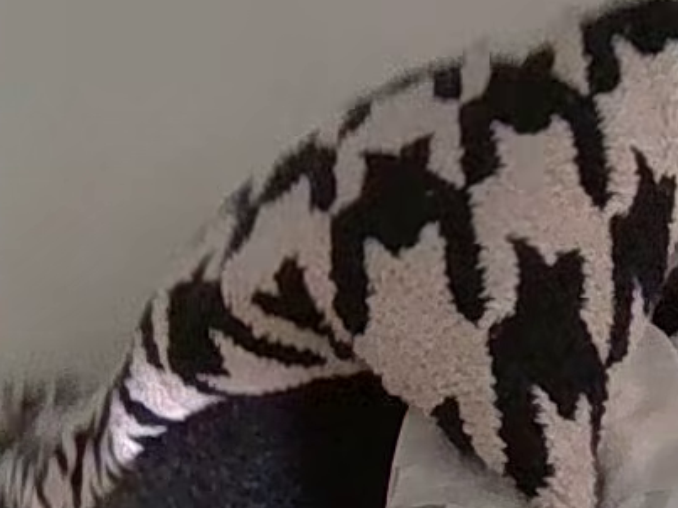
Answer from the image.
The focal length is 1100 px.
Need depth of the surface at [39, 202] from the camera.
17.6 inches
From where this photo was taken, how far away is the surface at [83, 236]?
17.7 inches
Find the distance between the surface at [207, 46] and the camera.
19.6 inches
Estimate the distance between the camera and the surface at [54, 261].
17.5 inches
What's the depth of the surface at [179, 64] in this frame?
19.3 inches
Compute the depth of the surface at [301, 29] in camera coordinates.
20.4 inches
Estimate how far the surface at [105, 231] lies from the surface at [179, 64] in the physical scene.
3.3 inches
